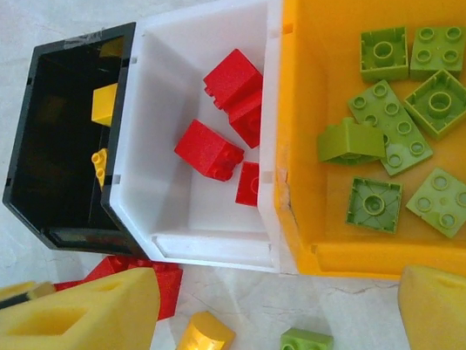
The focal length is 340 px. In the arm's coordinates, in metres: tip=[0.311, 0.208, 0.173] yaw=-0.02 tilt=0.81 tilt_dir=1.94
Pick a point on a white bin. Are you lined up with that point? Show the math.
White bin: at (172, 66)
Spot straight below the gripper: (352, 266)
Error right in the image: about -0.135 m
Error up in the image: about 0.156 m
Image right, in the arm's axes = (cos(yaw), sin(yaw)) = (cos(-0.02), sin(-0.02)) = (1.000, -0.020)
Image up, in the arm's axes = (-sin(yaw), cos(yaw)) = (0.020, 1.000)
Move = error right * image right + error up * image up = -0.135 * (1.000, -0.020) + 0.156 * (0.020, 1.000) = (-0.132, 0.159) m
Target = tip + move = (0.311, 0.208) + (-0.132, 0.159) = (0.179, 0.367) m
Distance to move = sqrt((-0.132)^2 + 0.159^2) = 0.207 m
Lined up (within 0.02 m)? 0.207 >= 0.02, so no
